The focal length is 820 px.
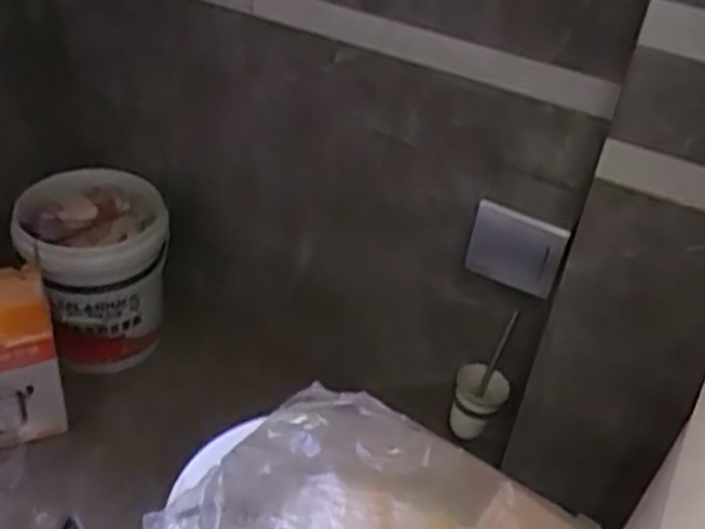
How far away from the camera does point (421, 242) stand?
64.24 inches

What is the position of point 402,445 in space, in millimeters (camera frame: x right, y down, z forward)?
(66, 240, 1093)

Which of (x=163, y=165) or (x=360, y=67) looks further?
(x=163, y=165)

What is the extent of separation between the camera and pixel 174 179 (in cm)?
180.8

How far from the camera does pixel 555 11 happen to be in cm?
121.7

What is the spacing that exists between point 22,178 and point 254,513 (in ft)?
3.511

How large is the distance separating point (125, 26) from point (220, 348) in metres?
0.729

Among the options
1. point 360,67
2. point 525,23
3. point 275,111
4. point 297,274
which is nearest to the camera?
point 525,23

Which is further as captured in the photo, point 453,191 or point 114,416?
point 114,416

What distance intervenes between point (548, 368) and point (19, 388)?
98.5cm

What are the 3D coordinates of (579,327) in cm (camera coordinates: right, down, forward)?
(36.8, 10.3, 134.3)

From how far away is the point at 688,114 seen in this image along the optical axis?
1.034m

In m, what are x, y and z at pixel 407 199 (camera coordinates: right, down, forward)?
(0.106, -0.126, 1.586)

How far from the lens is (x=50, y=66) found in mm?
1701

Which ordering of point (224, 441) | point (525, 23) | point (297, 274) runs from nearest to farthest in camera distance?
point (224, 441)
point (525, 23)
point (297, 274)

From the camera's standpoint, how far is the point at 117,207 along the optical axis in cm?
179.0

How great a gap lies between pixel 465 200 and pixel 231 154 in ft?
1.776

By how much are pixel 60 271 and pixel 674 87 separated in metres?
1.184

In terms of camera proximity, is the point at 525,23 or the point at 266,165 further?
the point at 266,165

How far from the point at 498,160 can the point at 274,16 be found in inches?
19.31

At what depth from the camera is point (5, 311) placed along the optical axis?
1.526 meters

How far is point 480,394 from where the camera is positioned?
5.525 feet

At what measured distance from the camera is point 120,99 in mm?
1734
